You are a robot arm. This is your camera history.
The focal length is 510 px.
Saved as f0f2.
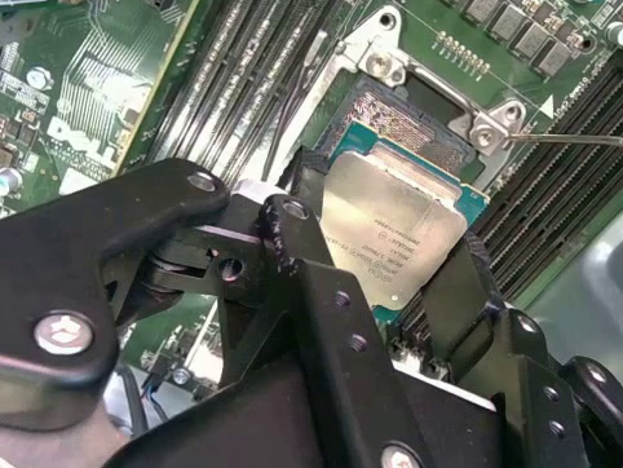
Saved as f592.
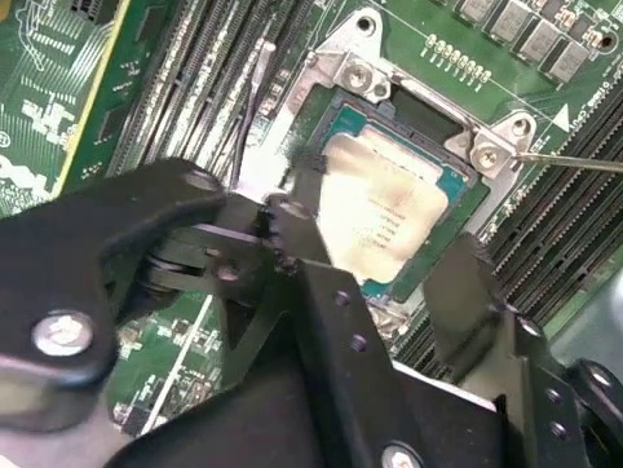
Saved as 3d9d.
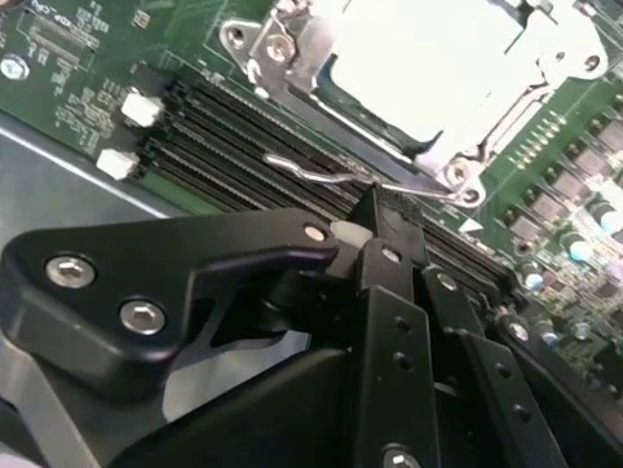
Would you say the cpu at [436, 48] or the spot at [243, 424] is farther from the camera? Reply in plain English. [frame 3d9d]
The cpu at [436, 48] is the farther one.
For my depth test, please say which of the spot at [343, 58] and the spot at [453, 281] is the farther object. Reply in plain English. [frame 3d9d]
My answer is the spot at [343, 58].
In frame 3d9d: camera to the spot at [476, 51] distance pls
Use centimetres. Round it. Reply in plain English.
15 cm.
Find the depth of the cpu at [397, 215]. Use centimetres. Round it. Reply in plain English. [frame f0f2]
The camera is 14 cm from the cpu at [397, 215].
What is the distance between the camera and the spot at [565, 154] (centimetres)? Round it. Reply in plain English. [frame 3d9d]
17 cm.
